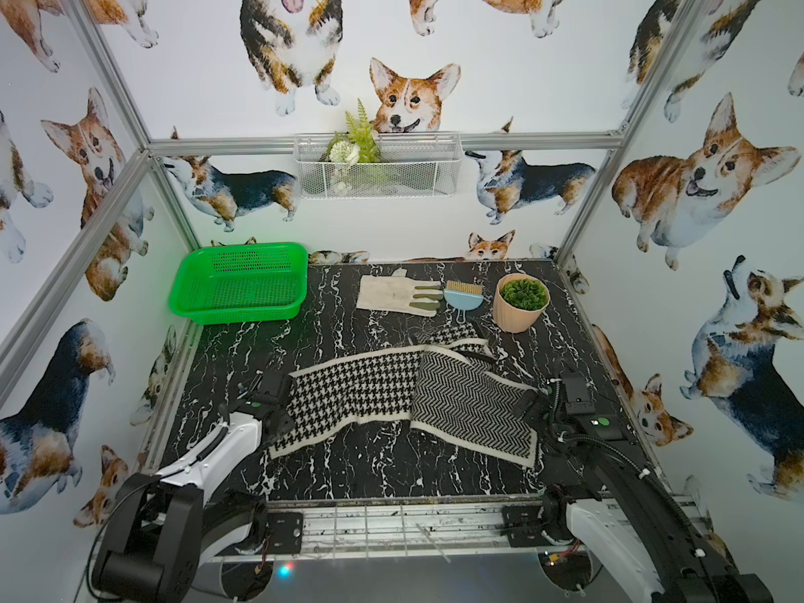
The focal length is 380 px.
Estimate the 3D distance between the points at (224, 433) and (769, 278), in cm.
93.0
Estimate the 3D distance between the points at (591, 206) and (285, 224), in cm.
90.3
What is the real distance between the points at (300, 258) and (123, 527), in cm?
82.4
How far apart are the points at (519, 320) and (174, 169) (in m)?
1.012
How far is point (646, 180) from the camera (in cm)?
91.5
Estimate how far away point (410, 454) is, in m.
0.862
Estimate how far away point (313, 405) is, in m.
0.927
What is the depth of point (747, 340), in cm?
67.3
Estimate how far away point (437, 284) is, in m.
1.175
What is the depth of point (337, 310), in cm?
112.1
